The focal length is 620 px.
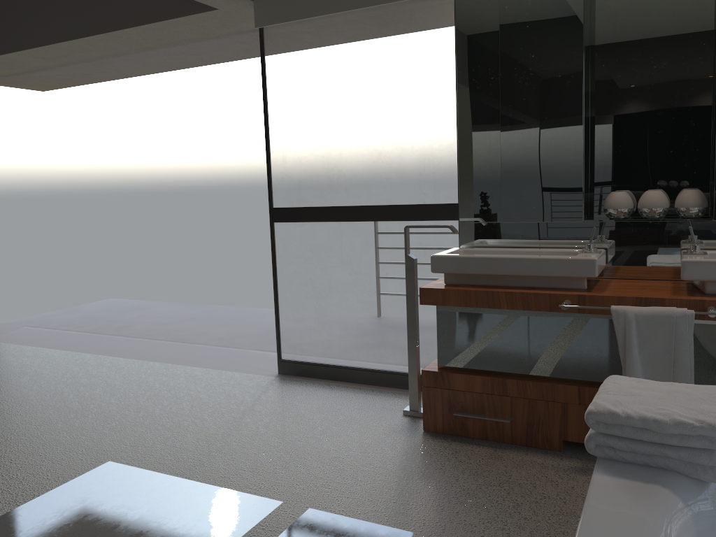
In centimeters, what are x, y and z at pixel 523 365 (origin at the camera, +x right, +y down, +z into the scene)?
(75, 47, 280)

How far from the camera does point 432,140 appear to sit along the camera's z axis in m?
5.97

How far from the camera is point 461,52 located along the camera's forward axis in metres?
3.17

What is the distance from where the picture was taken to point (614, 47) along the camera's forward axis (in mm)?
3042

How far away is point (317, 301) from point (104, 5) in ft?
11.0

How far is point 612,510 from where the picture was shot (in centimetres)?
128

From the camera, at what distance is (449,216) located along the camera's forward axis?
3.39 metres

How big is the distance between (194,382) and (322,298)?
2.58 m

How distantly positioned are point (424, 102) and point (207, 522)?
4586mm

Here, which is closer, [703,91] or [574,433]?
[574,433]

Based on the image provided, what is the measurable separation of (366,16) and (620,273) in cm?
745

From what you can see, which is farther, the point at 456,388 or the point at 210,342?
the point at 210,342

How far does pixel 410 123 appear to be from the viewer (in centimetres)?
594

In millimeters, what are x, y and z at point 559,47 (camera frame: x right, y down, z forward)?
(952, -1019, 2938)

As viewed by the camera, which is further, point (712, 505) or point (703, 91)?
point (703, 91)

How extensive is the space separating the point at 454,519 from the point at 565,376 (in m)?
0.87

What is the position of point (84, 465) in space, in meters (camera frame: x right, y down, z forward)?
(-1.22, 0.91, 2.78)

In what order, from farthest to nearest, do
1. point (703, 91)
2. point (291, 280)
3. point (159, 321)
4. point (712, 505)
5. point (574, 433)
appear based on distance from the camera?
point (291, 280) → point (159, 321) → point (703, 91) → point (574, 433) → point (712, 505)

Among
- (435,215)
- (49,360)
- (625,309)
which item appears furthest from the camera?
(49,360)

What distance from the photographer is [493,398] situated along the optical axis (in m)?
2.83

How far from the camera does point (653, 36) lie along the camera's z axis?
296cm

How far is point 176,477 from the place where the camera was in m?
2.63

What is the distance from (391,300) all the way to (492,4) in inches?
135
